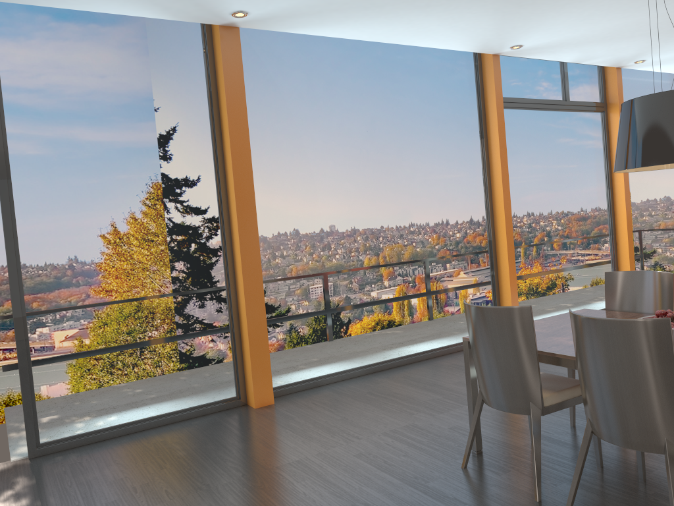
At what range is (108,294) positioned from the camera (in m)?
4.44

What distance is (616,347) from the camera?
2437mm

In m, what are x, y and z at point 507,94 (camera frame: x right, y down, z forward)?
(1.96, -1.76, 6.71)

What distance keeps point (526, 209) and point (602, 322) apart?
4584mm

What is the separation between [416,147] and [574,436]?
3288mm

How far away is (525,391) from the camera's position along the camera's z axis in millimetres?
3010

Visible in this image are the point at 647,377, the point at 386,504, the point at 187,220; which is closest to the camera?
the point at 647,377

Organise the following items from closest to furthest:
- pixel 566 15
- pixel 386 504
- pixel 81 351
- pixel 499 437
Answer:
pixel 386 504
pixel 499 437
pixel 81 351
pixel 566 15

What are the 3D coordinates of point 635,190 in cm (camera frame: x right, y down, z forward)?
(408, -78, 797)

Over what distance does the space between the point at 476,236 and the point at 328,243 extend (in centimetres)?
190

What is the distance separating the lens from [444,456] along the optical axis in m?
3.55

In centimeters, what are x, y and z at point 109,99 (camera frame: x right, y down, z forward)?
(-174, -113, 446)

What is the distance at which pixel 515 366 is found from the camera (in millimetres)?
3005

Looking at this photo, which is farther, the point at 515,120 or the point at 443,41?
the point at 515,120

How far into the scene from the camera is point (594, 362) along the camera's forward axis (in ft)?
8.34

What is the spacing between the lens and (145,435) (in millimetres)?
4417

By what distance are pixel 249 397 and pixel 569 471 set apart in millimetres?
2642

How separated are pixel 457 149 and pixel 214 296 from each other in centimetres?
310

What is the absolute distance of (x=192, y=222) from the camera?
188 inches

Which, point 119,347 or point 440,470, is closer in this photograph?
point 440,470

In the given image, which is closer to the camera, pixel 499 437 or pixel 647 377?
pixel 647 377

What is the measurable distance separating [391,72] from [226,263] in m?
2.58

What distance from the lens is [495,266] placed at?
6.53 meters
